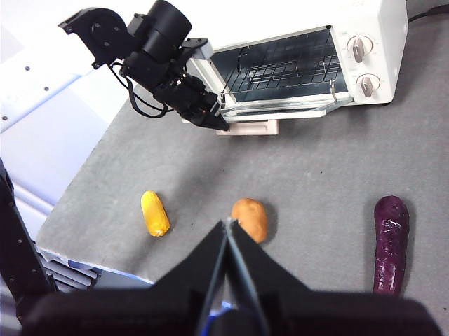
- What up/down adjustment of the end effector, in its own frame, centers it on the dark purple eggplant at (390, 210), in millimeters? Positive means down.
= 139
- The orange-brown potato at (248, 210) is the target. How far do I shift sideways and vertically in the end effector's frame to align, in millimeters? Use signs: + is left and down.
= -32, 187
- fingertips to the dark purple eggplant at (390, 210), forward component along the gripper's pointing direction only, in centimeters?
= 26.5
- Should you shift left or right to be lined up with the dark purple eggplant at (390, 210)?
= right
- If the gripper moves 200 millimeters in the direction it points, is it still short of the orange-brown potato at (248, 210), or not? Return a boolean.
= True
